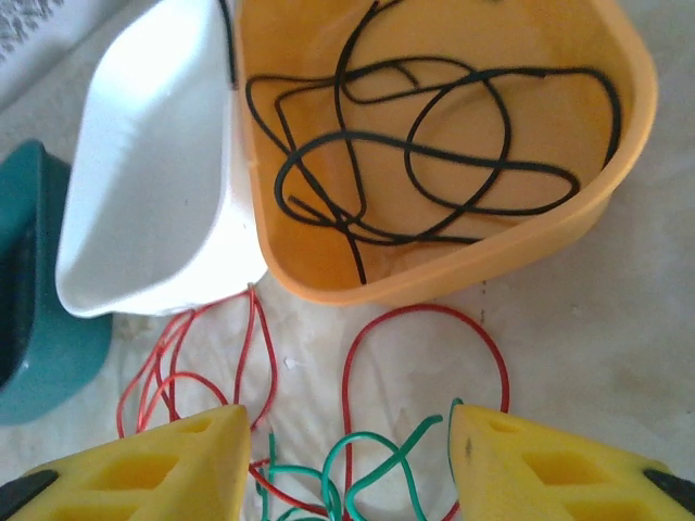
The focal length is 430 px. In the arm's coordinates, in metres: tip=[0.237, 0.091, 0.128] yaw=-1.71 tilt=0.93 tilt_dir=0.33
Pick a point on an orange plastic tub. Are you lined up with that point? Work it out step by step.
Orange plastic tub: pixel (295, 38)
Where the gripper would land if lowered vertically: (487, 421)
Error right in the image ≈ -0.095 m
Error up in the image ≈ 0.251 m
Image right, in the arm's axes = (cos(yaw), sin(yaw)) = (cos(-1.71), sin(-1.71)) = (-0.139, -0.990)
Image up, in the arm's axes = (-sin(yaw), cos(yaw)) = (0.990, -0.139)
Move = error right × image right + error up × image up = -0.095 × (-0.139, -0.990) + 0.251 × (0.990, -0.139) = (0.262, 0.059) m
New position = tip + move = (0.237, 0.091) + (0.262, 0.059) = (0.499, 0.150) m
Length of the move = √(0.262² + 0.059²) = 0.269 m
Lined up (within 0.02 m)? 0.269 ≥ 0.02, so no
